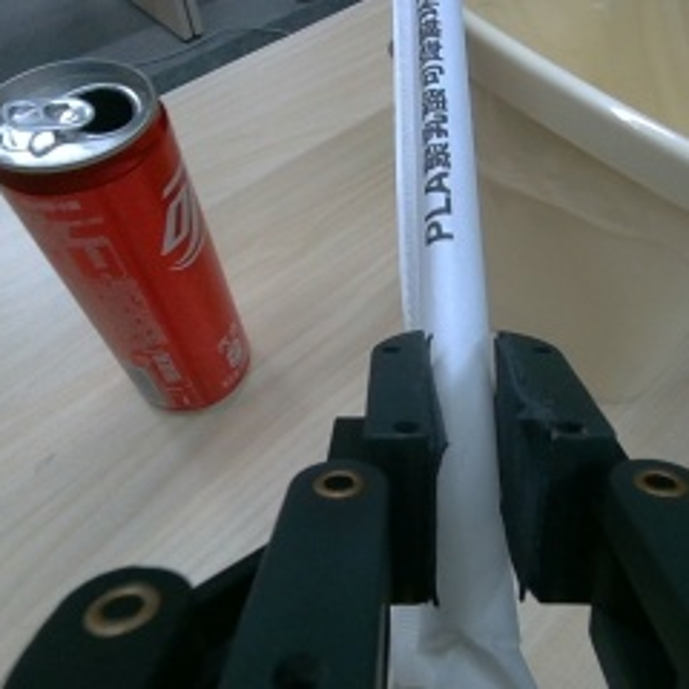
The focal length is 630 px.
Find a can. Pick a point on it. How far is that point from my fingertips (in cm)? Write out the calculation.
Where the fingertips would meet: pixel (466, 386), depth ≈ 11.4 cm
Can: pixel (73, 136), depth ≈ 18.5 cm
Forward = object depth - fingertip depth = 18.5 - 11.4 = 7.1 cm
Right of the fingertips ≈ -11.1 cm
Down from the fingertips ≈ -7.0 cm
Straight-line distance = √(forward² + right² + down²) = √(7.1² + (-11.1)² + (-7.0)²) = 14.9 cm
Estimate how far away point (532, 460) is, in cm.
7.9
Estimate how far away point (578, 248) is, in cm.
23.5
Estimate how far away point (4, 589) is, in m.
0.248
